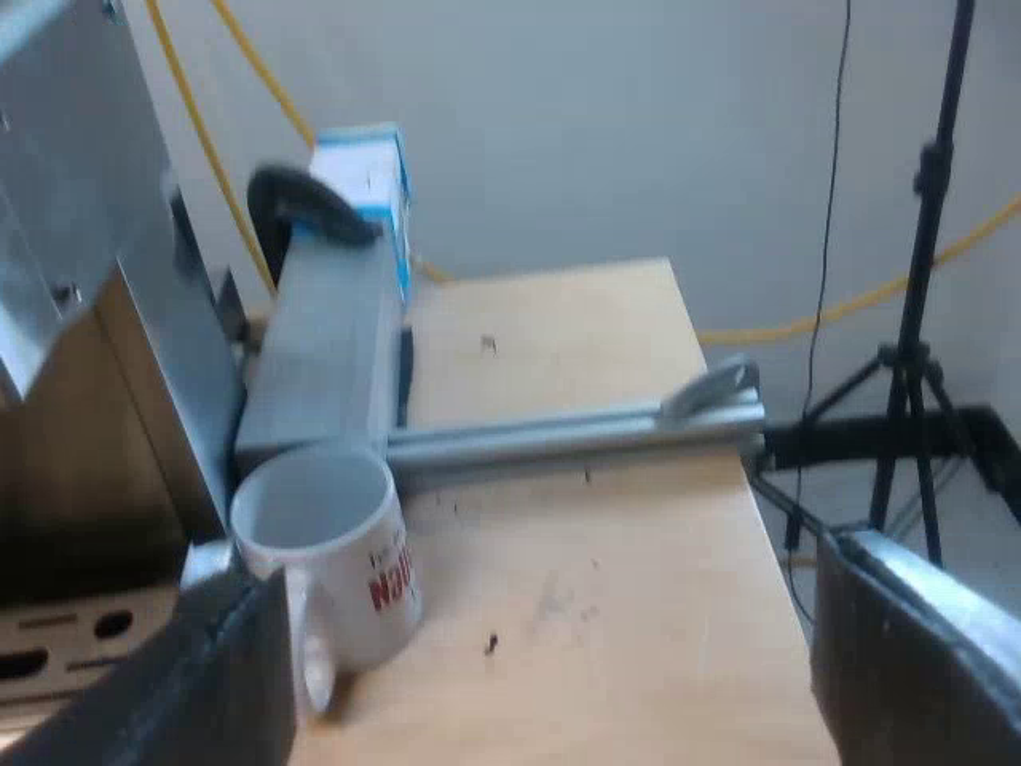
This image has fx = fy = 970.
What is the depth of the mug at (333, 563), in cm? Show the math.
Real size ≈ 11.9 cm
Endpoints: (293, 451), (371, 666)
Size in the image = √((371 − 293)² + (666 − 451)²) = 229 px
Depth = focal length × real size / size in the image = 970 × 11.9 / 229 = 50.4 cm
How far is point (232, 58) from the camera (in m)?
1.333
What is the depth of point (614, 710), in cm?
47.5
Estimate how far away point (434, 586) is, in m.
0.553
